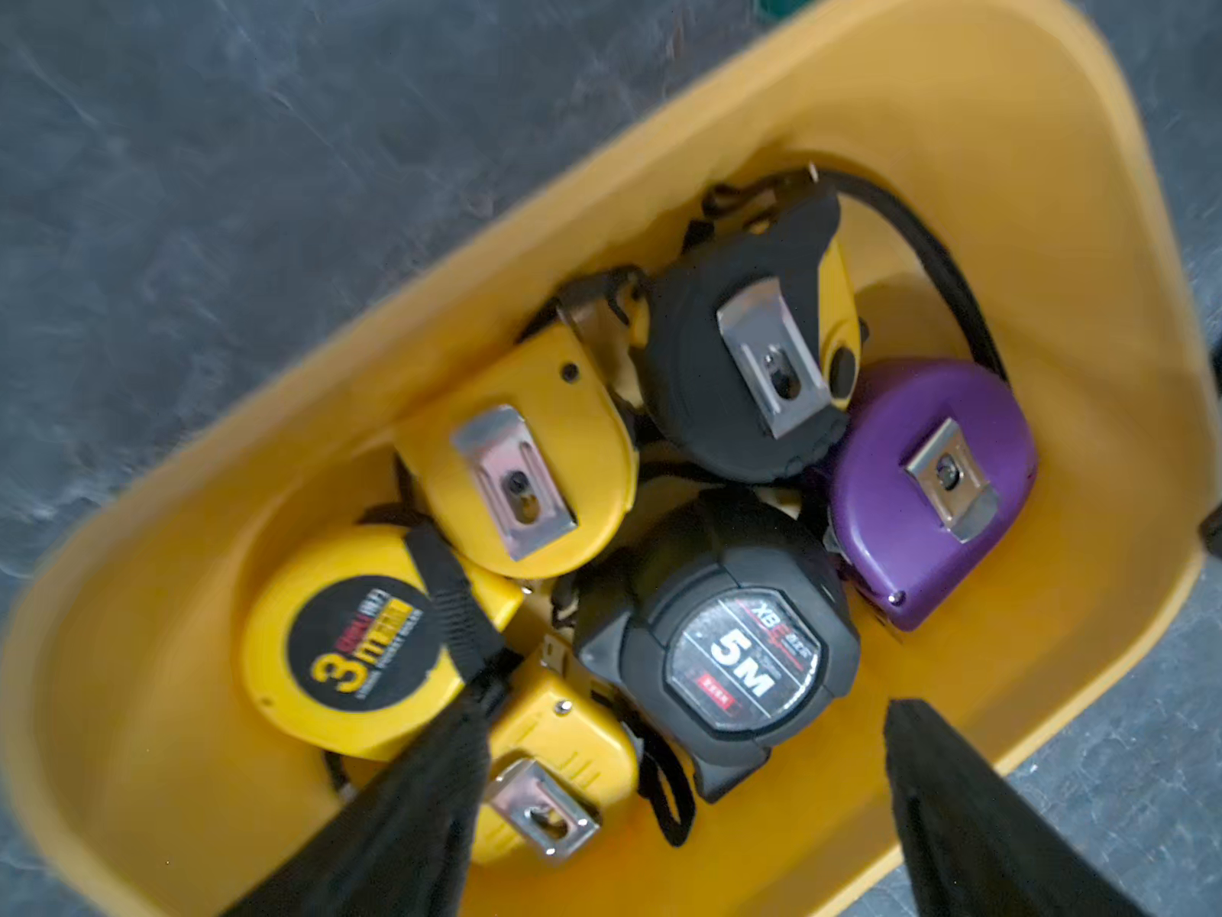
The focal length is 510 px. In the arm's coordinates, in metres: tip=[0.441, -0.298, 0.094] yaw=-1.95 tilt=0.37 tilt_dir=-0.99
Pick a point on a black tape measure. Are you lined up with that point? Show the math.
Black tape measure: at (712, 622)
Spot straight below the gripper: (639, 634)
Offset right in the image ≈ 0.019 m
Offset up in the image ≈ 0.002 m
Image right, in the arm's axes = (cos(yaw), sin(yaw)) = (cos(-1.95), sin(-1.95)) = (-0.370, -0.929)
Image up, in the arm's axes = (-sin(yaw), cos(yaw)) = (0.929, -0.370)
Move = offset right × image right + offset up × image up = 0.019 × (-0.370, -0.929) + 0.002 × (0.929, -0.370) = (-0.005, -0.018) m
Goal = tip + move = (0.441, -0.298) + (-0.005, -0.018) = (0.436, -0.316) m
Length of the move = √((-0.005)² + (-0.018)²) = 0.019 m
Lined up (within 0.02 m)? 0.019 < 0.02, so yes
